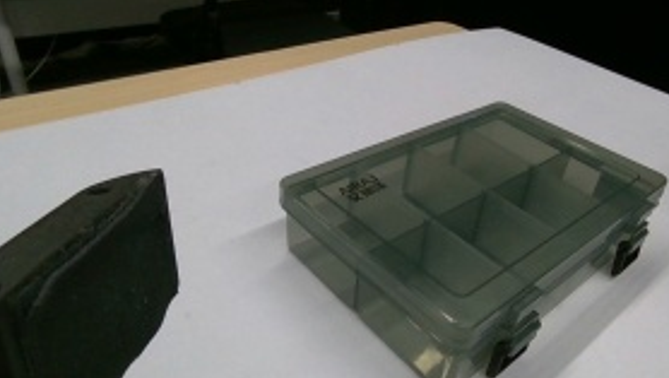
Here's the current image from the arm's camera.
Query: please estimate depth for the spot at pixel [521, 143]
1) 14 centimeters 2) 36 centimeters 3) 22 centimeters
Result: 2)
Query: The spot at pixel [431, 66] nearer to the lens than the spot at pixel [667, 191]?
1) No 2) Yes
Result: 1)
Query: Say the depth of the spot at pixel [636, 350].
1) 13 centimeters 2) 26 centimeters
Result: 2)
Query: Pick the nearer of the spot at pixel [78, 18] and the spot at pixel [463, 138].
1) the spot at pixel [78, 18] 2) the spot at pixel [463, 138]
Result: 2)
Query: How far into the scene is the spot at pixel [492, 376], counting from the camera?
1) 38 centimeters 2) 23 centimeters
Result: 2)
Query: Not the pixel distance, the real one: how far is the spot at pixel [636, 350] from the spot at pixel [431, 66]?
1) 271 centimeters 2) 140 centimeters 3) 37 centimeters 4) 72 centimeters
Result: 3)
